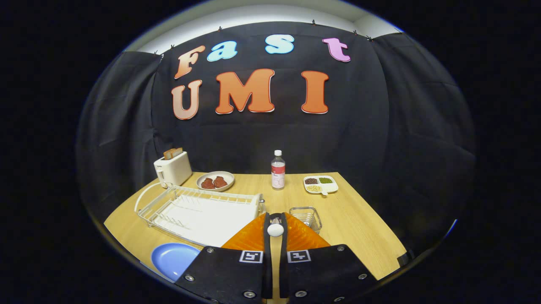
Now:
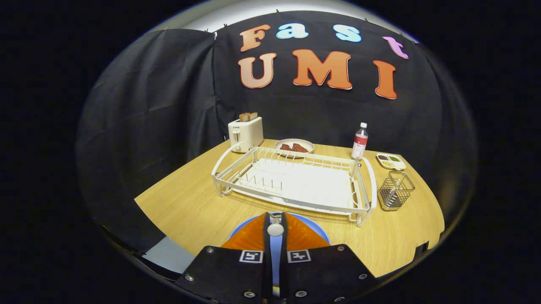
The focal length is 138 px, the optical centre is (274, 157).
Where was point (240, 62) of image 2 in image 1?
[173, 91]
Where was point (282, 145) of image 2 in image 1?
[205, 179]
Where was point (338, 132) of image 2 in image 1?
[264, 158]
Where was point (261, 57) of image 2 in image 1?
[189, 85]
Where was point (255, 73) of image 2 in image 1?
[184, 103]
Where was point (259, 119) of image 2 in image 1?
[184, 154]
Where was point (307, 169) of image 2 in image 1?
[217, 206]
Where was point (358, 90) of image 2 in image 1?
[283, 110]
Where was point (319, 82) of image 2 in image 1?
[240, 109]
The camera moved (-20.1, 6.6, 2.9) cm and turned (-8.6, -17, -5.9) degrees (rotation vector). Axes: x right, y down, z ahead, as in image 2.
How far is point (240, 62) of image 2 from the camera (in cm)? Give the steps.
Same point in image 1: (173, 91)
Lens distortion: too large to triangulate
Depth by eye ≈ 73.5 cm
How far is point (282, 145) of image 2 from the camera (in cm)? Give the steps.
Same point in image 1: (205, 179)
Lens distortion: too large to triangulate
Depth by eye ≈ 71.3 cm
